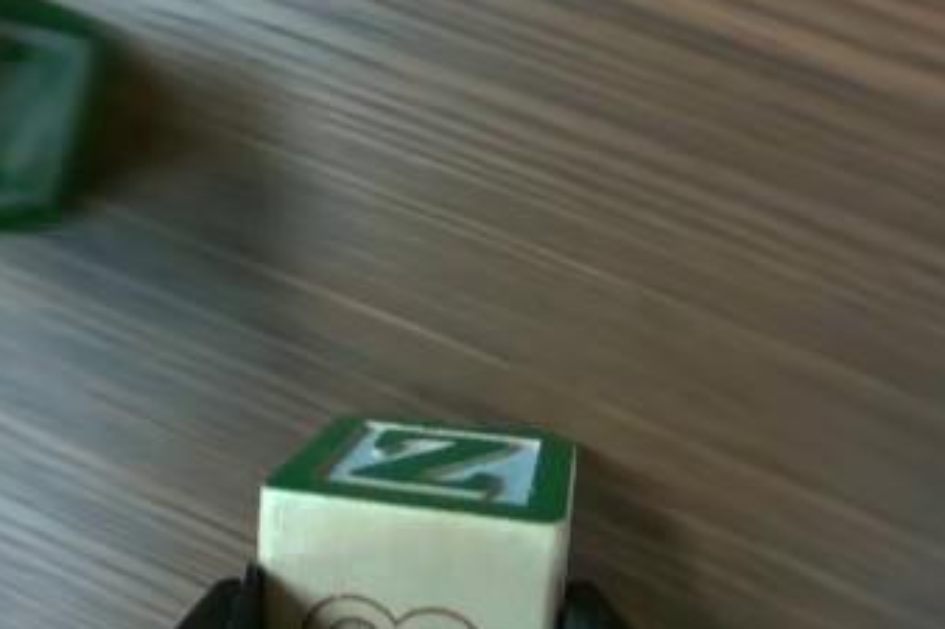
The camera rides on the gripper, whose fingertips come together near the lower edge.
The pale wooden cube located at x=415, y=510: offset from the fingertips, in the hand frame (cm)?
Right 0.1 cm; up 1.8 cm; back 0.3 cm

